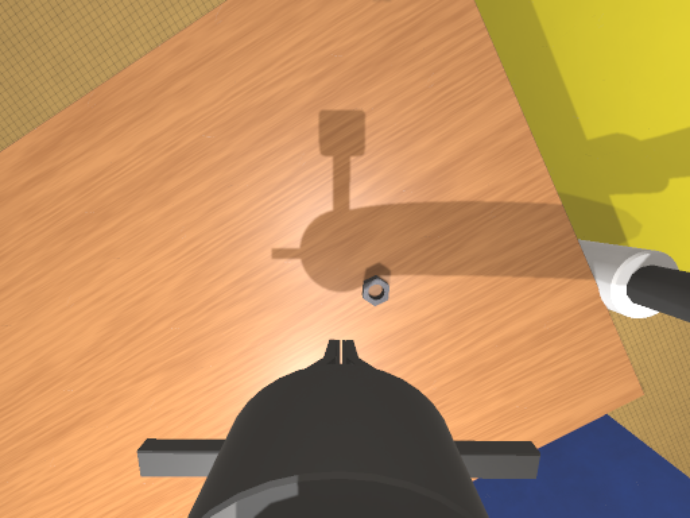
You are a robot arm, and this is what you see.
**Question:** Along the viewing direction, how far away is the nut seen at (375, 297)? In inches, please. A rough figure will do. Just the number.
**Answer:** 15

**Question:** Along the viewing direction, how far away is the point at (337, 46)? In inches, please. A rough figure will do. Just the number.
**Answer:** 13

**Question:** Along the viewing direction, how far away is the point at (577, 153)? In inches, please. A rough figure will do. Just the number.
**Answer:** 25

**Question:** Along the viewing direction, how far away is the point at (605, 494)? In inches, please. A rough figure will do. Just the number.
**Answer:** 19

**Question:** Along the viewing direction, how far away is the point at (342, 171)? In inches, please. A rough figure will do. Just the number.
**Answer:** 14

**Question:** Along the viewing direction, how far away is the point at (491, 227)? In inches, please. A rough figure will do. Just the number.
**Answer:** 15

